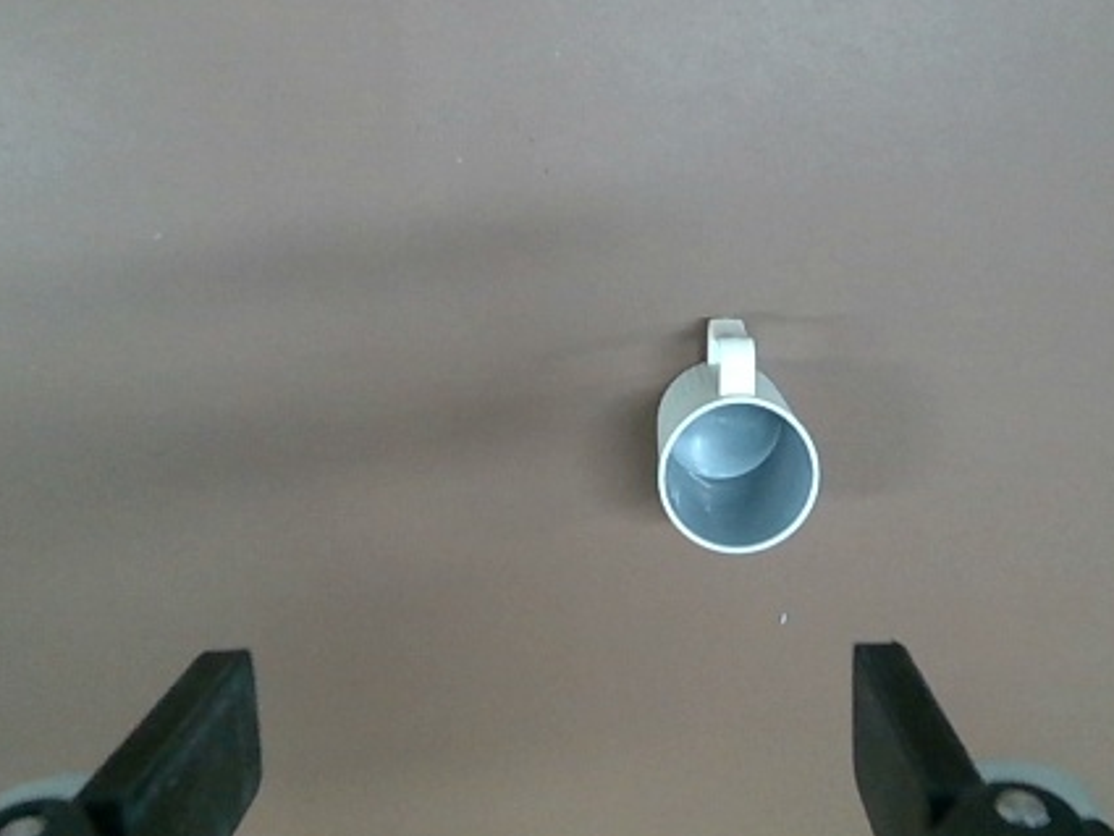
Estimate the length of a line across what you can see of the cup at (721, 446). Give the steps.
Physical size ≈ 10.9 cm
Edges: (680, 376), (777, 540)
Size in pixels = √((777 - 680)² + (540 - 376)²) = 191 px
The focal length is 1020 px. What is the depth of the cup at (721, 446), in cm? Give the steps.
Depth = focal length × physical size / size in pixels = 1020 × 10.9 / 191 = 58.2 cm
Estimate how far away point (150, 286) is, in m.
0.592
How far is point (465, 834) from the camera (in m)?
0.660
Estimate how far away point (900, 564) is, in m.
0.622
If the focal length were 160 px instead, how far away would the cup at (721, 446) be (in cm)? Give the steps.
Depth = focal length × physical size / size in pixels = 160 × 10.9 / 191 = 9.1 cm
